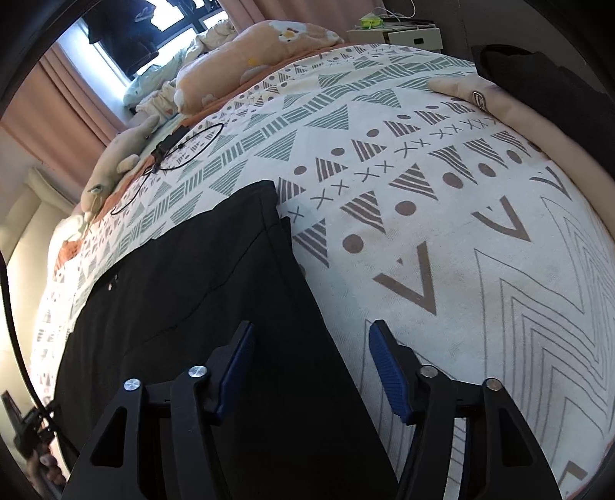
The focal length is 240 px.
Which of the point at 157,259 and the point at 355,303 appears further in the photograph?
the point at 157,259

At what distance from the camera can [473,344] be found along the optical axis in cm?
10.0

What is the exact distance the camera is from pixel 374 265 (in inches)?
5.80

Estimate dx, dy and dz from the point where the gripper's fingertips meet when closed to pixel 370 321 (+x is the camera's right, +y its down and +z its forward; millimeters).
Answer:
(33, -2, 3)

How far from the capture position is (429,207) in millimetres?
146

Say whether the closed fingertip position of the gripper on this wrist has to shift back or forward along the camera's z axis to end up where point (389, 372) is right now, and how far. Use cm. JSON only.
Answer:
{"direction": "back", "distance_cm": 4.6}

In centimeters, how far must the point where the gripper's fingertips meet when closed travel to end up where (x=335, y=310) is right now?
2.1

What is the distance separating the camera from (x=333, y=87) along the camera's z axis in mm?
323

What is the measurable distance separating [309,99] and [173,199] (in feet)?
0.94

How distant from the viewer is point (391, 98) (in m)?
0.25

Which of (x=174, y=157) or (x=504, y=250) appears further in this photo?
(x=174, y=157)

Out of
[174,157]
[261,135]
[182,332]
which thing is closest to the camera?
[182,332]

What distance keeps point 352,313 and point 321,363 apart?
37 mm

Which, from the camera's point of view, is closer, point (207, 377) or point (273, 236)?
point (207, 377)

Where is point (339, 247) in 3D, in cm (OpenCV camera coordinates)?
(2.0, -1.1, 16.5)

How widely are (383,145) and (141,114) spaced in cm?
153.7

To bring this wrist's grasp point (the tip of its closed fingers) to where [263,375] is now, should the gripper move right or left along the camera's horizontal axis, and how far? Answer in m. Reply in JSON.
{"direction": "left", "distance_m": 0.028}

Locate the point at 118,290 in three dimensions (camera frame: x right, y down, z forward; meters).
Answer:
(-0.268, 0.038, 0.247)

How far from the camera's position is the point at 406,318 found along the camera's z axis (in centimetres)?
12.5

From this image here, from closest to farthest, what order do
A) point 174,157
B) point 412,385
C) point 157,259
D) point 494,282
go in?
point 412,385
point 494,282
point 157,259
point 174,157

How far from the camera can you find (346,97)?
0.943 feet

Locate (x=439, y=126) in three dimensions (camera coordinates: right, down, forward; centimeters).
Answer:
(13.0, -13.9, 18.5)

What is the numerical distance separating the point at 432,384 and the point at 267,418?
8.5 centimetres

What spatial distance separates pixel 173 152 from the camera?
49.0 centimetres

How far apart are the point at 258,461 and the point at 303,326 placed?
0.08 meters

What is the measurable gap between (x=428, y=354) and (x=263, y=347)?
0.303ft

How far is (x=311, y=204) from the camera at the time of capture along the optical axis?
19.9 cm
